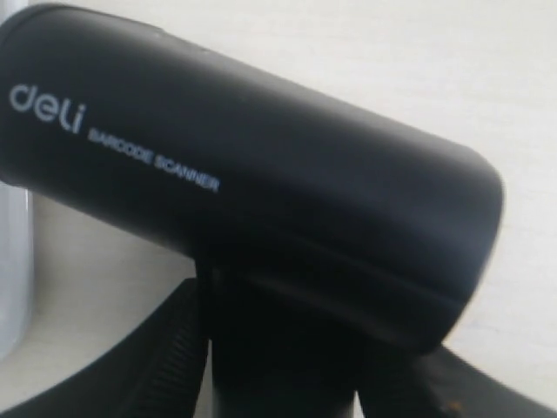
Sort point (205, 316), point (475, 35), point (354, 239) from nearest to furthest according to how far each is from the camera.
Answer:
1. point (354, 239)
2. point (205, 316)
3. point (475, 35)

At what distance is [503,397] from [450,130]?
3.45 inches

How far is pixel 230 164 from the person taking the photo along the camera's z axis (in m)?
0.074

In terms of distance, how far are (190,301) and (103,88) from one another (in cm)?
5.2

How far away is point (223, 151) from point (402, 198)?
32 mm

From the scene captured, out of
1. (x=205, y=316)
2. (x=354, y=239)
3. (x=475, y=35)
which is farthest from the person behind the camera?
(x=475, y=35)

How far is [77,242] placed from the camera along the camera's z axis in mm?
159

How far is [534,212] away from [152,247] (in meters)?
0.127

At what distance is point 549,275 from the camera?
0.134 meters

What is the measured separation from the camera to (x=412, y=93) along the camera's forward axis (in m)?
0.136

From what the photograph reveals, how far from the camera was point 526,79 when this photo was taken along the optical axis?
13.1cm

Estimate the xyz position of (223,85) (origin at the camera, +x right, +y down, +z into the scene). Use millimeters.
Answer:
(-10, -20, 79)

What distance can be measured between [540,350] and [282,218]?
0.113 m

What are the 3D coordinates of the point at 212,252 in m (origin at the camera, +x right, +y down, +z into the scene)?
(-0.012, 0.011, 0.079)

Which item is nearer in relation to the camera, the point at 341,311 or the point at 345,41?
the point at 341,311

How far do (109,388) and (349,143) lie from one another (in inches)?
2.22

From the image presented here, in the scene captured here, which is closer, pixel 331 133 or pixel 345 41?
pixel 331 133

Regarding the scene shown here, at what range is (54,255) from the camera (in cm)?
16.1

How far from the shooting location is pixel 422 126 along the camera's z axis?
13.6cm

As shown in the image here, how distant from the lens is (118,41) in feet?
0.266

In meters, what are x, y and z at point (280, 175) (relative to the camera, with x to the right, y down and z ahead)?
(0.001, -0.003, 0.074)

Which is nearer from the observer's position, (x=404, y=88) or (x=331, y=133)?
(x=331, y=133)

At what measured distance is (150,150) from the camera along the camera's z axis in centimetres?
7.5
